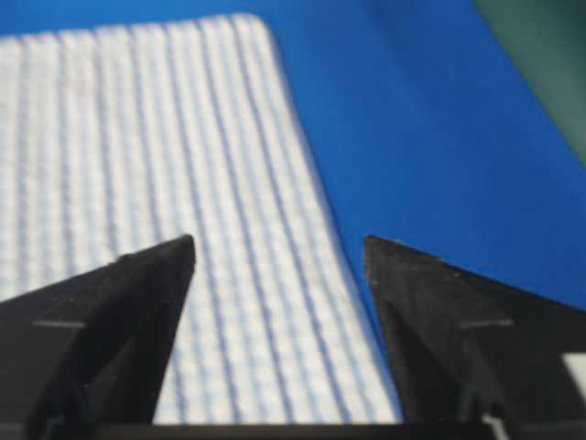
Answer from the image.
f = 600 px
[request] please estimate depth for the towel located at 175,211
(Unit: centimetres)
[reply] 37.4 centimetres
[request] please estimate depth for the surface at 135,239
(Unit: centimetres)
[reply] 36.3 centimetres
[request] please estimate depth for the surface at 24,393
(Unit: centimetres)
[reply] 7.3 centimetres
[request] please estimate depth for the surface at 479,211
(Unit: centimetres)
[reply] 37.2 centimetres
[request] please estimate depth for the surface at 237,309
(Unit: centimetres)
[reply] 34.1 centimetres
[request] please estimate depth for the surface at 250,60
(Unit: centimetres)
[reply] 45.2 centimetres
